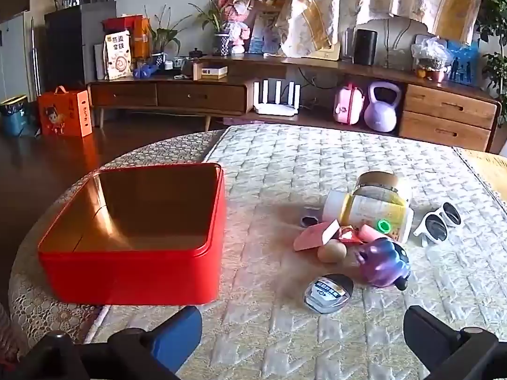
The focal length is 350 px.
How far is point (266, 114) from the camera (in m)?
1.910
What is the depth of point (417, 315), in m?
0.124
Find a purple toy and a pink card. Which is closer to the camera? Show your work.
Purple toy: at (382, 263), depth: about 33.2 cm
Pink card: at (314, 237), depth: about 38.7 cm
Compare the depths: 33.2 < 38.7
Closer to the camera: purple toy
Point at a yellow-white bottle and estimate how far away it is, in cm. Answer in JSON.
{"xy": [373, 210], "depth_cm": 41.0}
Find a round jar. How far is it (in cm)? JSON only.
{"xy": [377, 182], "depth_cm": 42.0}
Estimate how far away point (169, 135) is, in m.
1.990
